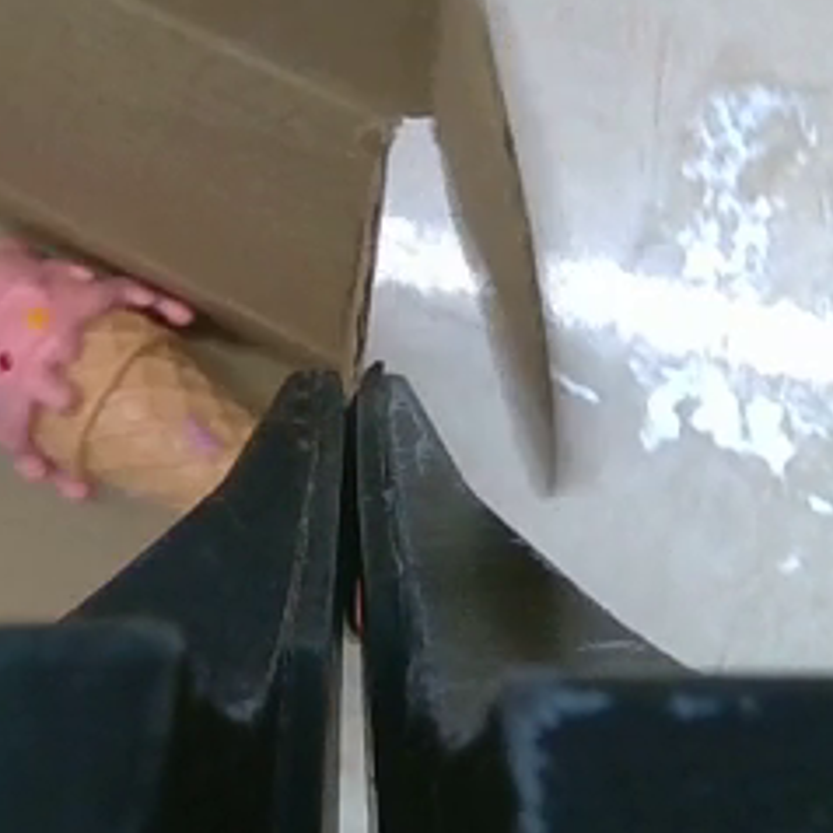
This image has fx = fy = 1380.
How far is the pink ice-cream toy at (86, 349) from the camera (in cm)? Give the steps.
Physical size ≈ 3.9 cm
Edge pixels: (24, 475), (121, 281)
Size in pixels = √((121 - 24)² + (475 - 281)²) = 217 px
Depth = focal length · physical size / size in pixels = 1380 · 3.9 / 217 = 24.8 cm
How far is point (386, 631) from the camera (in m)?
0.080
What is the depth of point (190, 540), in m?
0.096
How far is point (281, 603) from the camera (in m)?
0.084
